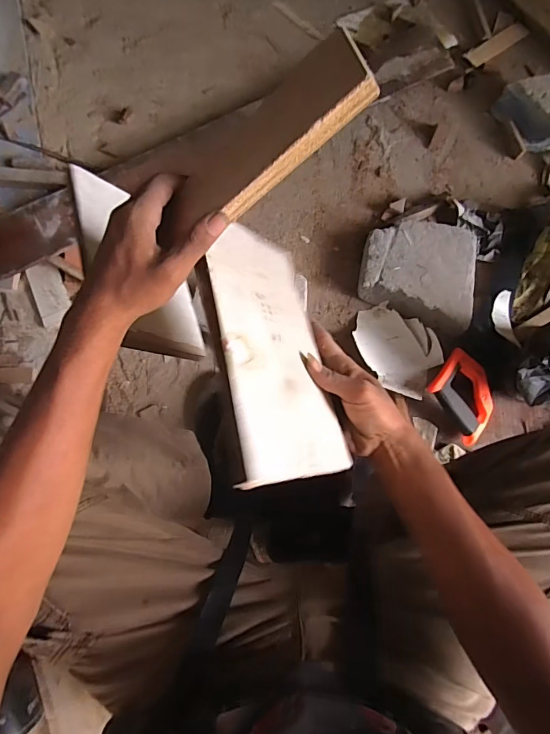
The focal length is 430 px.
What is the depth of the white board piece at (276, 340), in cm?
39.9
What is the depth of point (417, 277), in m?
0.778
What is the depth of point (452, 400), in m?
0.729
